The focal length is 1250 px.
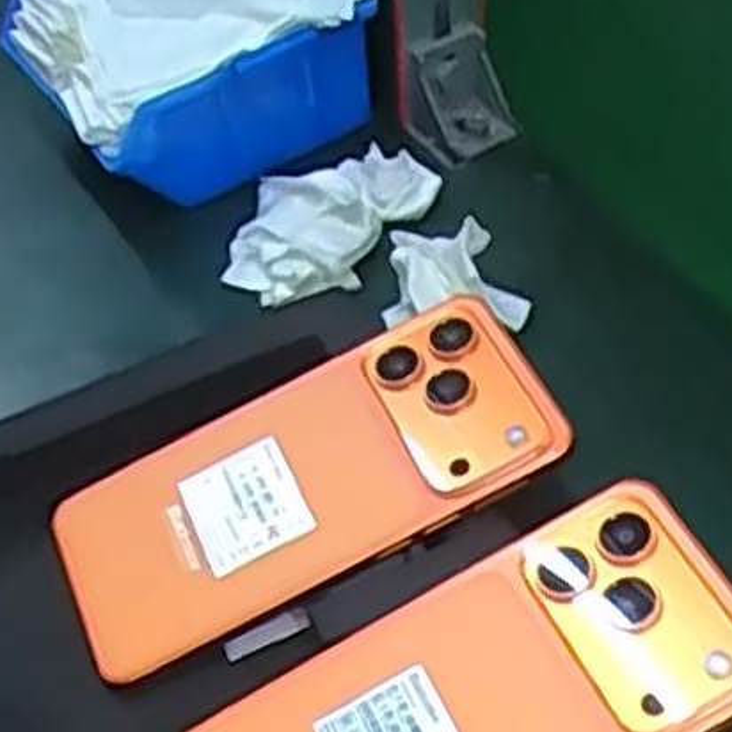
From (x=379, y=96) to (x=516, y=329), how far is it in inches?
5.50

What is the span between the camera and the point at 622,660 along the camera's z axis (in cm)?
34.2

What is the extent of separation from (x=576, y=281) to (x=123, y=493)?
0.198m

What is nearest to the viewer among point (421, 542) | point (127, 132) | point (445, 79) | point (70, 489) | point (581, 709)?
point (581, 709)

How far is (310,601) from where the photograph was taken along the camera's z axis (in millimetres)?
384

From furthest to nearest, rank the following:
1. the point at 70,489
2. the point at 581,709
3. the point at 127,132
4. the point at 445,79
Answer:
the point at 445,79 > the point at 127,132 > the point at 70,489 > the point at 581,709

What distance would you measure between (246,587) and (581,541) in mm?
105

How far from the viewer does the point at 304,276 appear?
1.598 ft

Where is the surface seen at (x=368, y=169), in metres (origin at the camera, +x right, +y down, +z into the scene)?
(0.001, -0.081, 0.524)

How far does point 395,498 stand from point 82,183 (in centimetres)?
22.9

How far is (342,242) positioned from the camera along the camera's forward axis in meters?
0.502

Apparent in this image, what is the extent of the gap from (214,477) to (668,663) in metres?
0.159

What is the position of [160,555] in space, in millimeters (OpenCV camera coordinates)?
(-66, 61, 401)

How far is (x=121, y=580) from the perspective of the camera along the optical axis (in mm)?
396

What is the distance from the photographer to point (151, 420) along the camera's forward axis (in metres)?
0.435

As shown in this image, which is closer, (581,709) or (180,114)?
(581,709)

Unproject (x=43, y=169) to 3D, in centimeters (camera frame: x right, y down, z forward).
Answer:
(-14.1, -8.6, 55.3)

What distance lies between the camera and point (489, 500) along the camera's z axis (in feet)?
1.275

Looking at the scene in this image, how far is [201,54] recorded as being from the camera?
0.506m

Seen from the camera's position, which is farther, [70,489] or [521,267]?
[521,267]

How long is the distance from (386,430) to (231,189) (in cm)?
17.6

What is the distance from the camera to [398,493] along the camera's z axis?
393mm

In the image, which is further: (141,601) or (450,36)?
(450,36)
